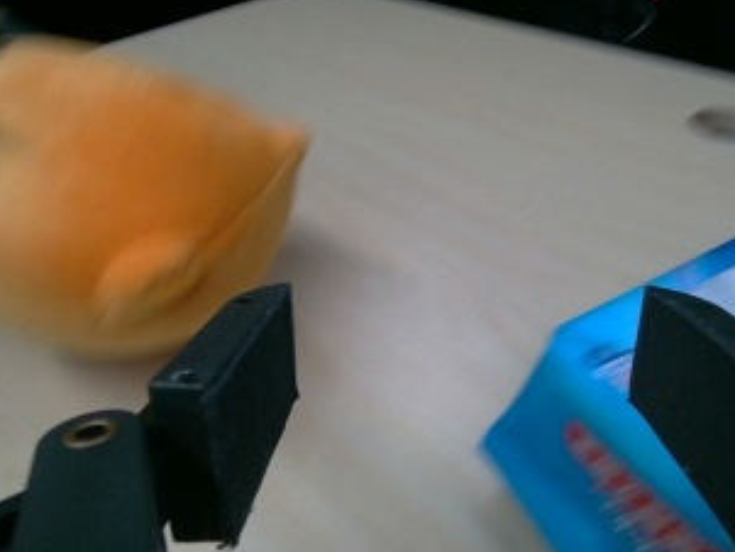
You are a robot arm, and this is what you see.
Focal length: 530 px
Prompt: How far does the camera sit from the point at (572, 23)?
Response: 155.4 cm

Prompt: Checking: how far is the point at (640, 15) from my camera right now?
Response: 163.8 cm

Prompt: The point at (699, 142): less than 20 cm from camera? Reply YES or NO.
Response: NO

